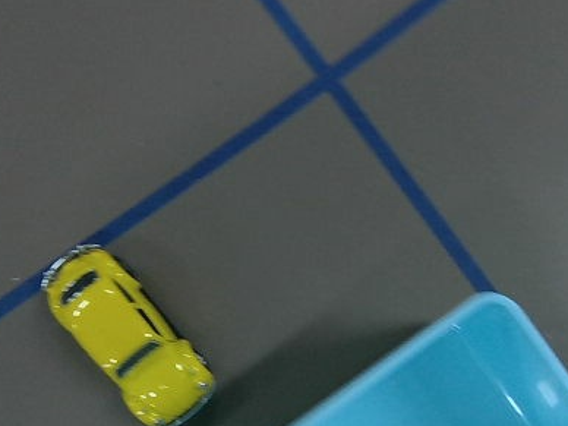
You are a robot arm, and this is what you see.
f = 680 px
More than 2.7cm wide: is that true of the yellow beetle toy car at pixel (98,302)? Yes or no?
yes
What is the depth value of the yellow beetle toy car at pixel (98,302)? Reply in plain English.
The yellow beetle toy car at pixel (98,302) has a depth from the camera of 37.0cm.
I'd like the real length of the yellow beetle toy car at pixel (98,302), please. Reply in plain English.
In the real world, the longest dimension of the yellow beetle toy car at pixel (98,302) is about 11.8cm.
